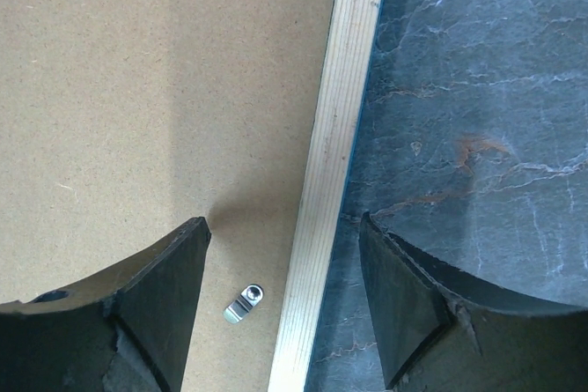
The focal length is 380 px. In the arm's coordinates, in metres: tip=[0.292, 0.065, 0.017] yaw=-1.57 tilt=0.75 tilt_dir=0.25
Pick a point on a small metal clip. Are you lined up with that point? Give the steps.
Small metal clip: at (247, 299)
Going straight down, the gripper lands at: (285, 220)
Error right in the picture ≈ -0.016 m
Error up in the picture ≈ -0.036 m
Picture right, in the arm's axes = (cos(yaw), sin(yaw)) = (cos(-1.57), sin(-1.57)) = (0.001, -1.000)
Picture up, in the arm's axes = (-sin(yaw), cos(yaw)) = (1.000, 0.001)
Move = error right × picture right + error up × picture up = -0.016 × (0.001, -1.000) + (-0.036) × (1.000, 0.001) = (-0.036, 0.016) m
Goal = tip + move = (0.292, 0.065) + (-0.036, 0.016) = (0.256, 0.081) m
Distance to move = √((-0.036)² + 0.016²) = 0.039 m
Lined up (within 0.02 m)? 0.039 ≥ 0.02, so no
